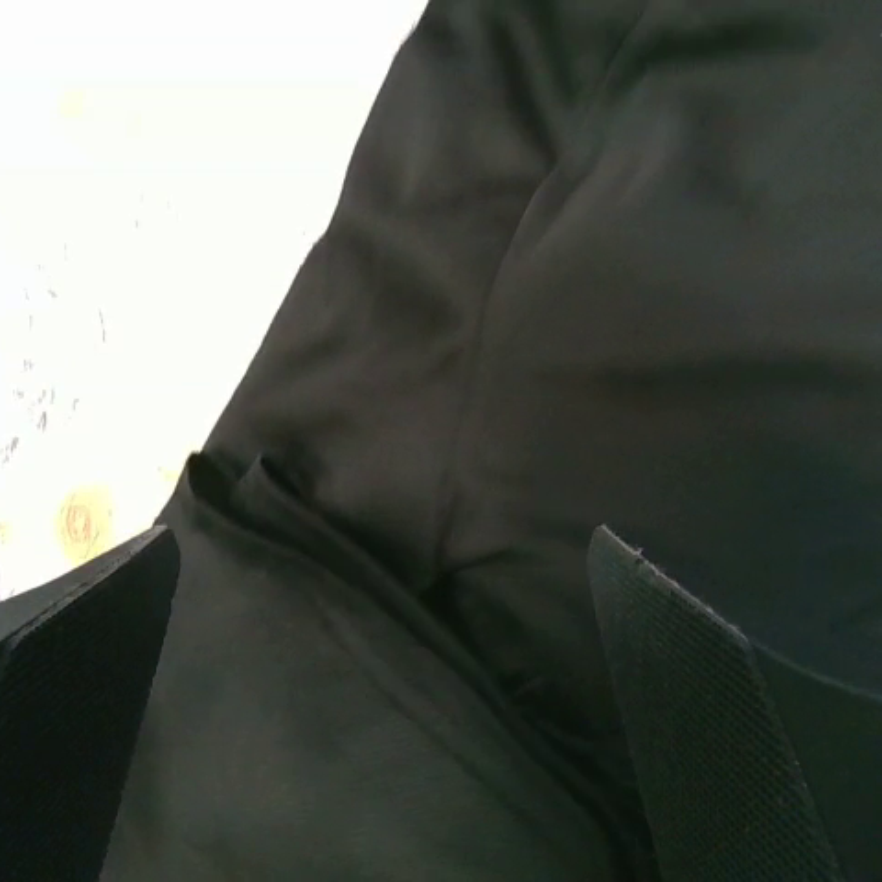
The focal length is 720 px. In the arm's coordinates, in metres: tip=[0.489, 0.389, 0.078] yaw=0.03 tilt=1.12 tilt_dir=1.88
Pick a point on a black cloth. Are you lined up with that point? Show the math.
Black cloth: at (638, 274)
Going straight down, the gripper lands at: (480, 549)
Offset right in the picture ≈ 0.045 m
Offset up in the picture ≈ 0.069 m
Picture right, in the arm's axes = (cos(yaw), sin(yaw)) = (cos(0.03), sin(0.03)) = (1.000, 0.030)
Picture up, in the arm's axes = (-sin(yaw), cos(yaw)) = (-0.030, 1.000)
Move = offset right × picture right + offset up × picture up = 0.045 × (1.000, 0.030) + 0.069 × (-0.030, 1.000) = (0.043, 0.070) m
New position = tip + move = (0.489, 0.389) + (0.043, 0.070) = (0.532, 0.459) m
Distance to move = √(0.043² + 0.070²) = 0.082 m
Lined up (within 0.02 m)? 0.082 ≥ 0.02, so no
